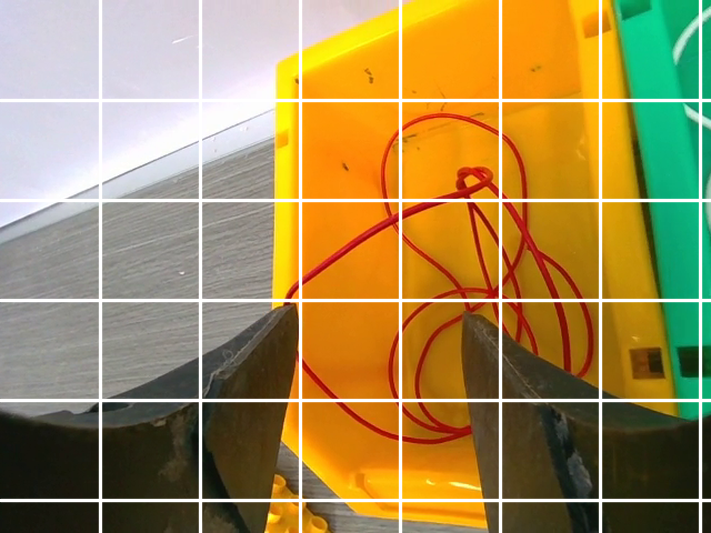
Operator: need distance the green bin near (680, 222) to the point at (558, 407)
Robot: About 60 mm.
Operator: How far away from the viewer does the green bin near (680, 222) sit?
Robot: Its depth is about 103 mm.
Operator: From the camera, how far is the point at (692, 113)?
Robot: It's roughly 159 mm from the lens.
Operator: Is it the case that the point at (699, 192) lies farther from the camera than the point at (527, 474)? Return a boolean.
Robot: True
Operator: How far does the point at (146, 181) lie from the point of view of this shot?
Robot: It's roughly 387 mm from the lens.
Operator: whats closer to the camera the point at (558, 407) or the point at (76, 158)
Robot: It's the point at (558, 407).
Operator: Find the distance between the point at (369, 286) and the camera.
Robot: The camera is 207 mm from the point at (369, 286).
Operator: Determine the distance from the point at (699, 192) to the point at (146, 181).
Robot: About 376 mm.
